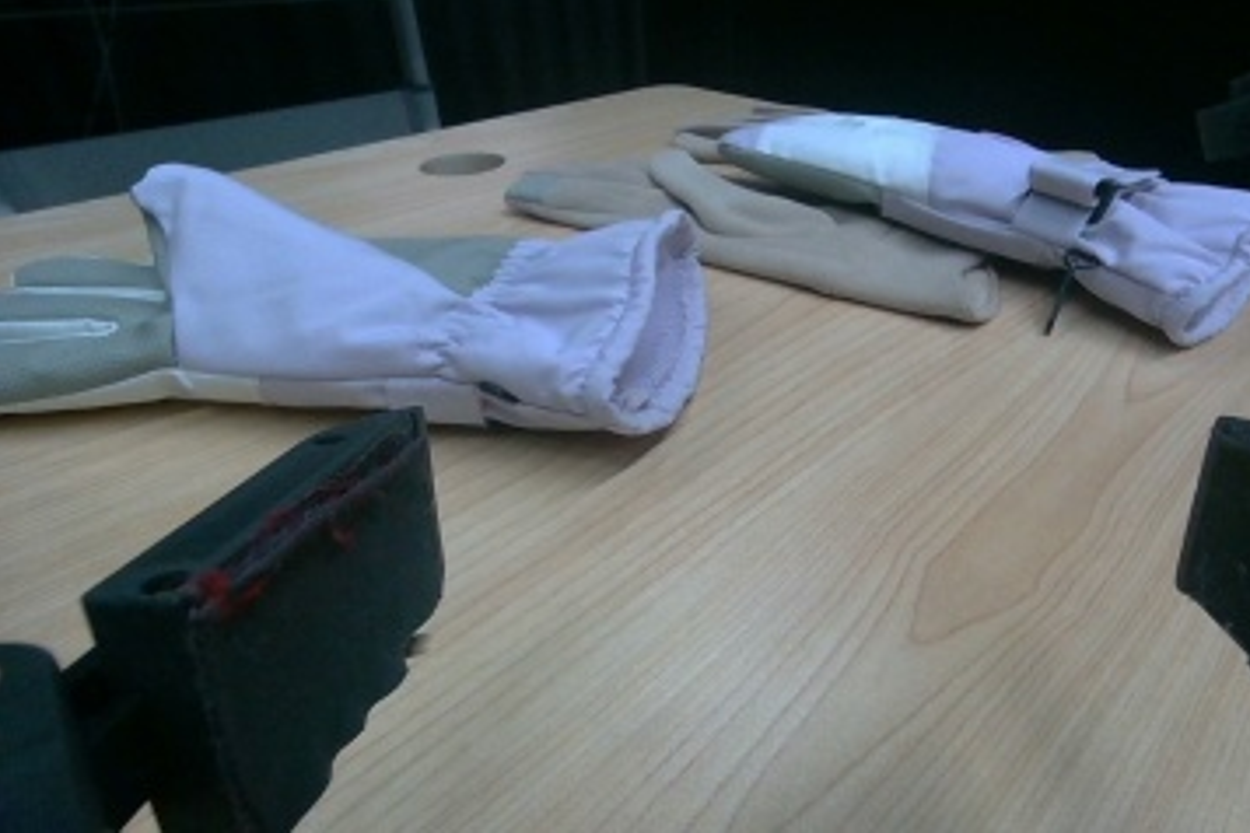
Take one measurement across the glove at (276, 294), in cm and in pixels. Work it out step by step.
Real size ≈ 21.9 cm
Opposite edges: (15, 286), (705, 309)
Size in pixels = sqrt((705 - 15)^2 + (309 - 286)^2) = 690 px
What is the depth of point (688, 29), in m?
0.784
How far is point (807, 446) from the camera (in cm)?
22.1
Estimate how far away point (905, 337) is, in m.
0.276
